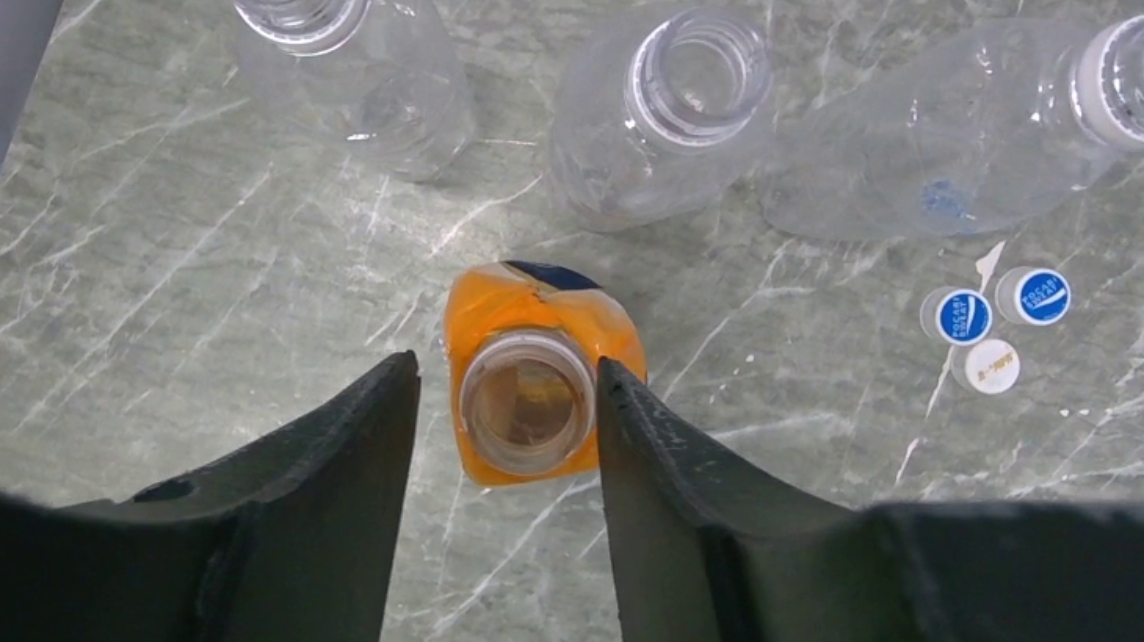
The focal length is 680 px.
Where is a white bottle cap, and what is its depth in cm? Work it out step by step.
Position in the image: (1031, 295)
Opposite edges: (1033, 268), (1033, 324)
Size in pixels = 324 - 268 = 56 px
Physical size ~ 2.9 cm
Distance from the camera = focal length * physical size / size in pixels = 680 * 2.9 / 56 = 35.2 cm
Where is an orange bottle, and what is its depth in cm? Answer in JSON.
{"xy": [533, 321], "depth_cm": 16.2}
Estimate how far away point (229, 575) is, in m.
0.067
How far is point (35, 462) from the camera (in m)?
0.361
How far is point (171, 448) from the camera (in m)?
0.361
